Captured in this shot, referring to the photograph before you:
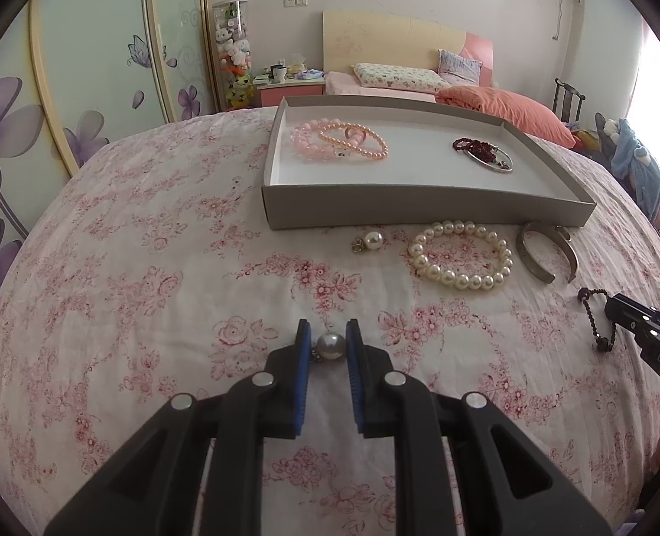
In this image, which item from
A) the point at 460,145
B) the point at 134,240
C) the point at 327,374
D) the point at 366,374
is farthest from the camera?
the point at 460,145

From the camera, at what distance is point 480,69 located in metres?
1.53

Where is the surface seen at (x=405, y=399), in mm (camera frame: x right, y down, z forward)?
(21, 36, 65)

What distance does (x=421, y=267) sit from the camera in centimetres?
15.3

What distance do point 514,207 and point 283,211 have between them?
17.2cm

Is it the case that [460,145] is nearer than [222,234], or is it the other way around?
[222,234]

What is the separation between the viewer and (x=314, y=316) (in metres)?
0.14

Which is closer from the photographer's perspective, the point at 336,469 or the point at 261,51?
the point at 336,469

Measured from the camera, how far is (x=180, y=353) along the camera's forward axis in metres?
0.12

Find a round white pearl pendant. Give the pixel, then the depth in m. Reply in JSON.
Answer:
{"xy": [330, 345], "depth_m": 0.119}

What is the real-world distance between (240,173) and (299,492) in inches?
9.30

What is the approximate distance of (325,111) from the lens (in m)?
0.29

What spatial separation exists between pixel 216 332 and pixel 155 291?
0.182ft

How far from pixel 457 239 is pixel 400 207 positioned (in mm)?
51

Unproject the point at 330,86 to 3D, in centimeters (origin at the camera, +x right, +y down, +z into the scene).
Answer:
(0.2, -120.3, 146.9)

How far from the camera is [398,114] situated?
0.29m

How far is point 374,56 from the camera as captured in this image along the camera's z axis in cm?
155.2

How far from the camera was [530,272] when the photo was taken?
0.15 metres

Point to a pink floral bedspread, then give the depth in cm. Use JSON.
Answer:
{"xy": [156, 264], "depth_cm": 15.4}
